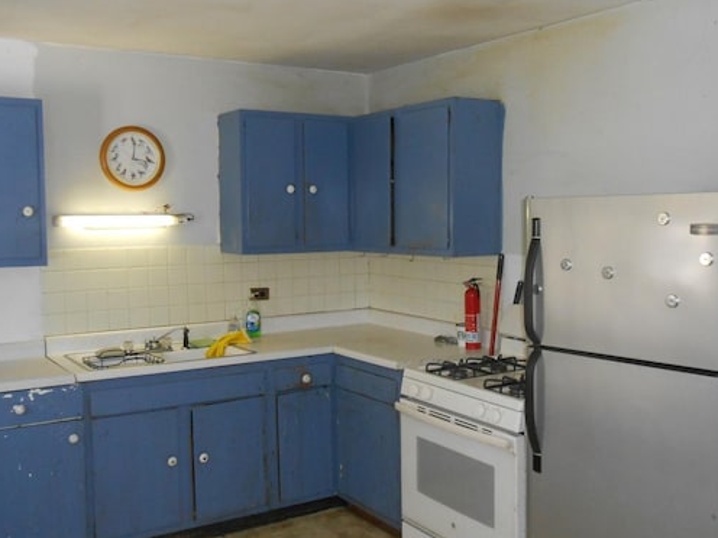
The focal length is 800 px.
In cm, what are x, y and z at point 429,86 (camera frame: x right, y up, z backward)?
(40, 104, -455)

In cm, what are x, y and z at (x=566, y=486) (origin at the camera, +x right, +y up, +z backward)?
(74, -77, -283)

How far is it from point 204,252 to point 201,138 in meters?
0.65

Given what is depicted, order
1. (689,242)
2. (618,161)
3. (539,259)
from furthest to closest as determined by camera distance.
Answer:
(618,161) → (539,259) → (689,242)

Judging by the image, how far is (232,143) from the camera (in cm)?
445

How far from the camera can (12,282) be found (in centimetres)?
405

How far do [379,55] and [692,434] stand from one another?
9.22ft

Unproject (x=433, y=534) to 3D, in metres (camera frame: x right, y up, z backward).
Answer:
(0.33, -1.16, -3.49)

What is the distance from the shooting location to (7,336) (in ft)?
13.3

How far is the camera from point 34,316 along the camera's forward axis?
13.5 ft

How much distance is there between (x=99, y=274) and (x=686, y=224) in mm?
3007

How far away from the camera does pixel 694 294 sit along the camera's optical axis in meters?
2.42

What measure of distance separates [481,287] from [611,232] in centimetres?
163

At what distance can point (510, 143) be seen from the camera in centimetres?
404

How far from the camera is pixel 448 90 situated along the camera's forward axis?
174 inches

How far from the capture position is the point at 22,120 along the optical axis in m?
3.72

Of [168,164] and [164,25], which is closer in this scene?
[164,25]

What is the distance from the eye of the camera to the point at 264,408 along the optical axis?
13.7 feet

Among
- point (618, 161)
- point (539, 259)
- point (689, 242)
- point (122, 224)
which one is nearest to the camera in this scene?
point (689, 242)

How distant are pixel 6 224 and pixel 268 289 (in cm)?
158

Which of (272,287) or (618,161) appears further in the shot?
(272,287)

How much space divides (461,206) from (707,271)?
5.65 ft
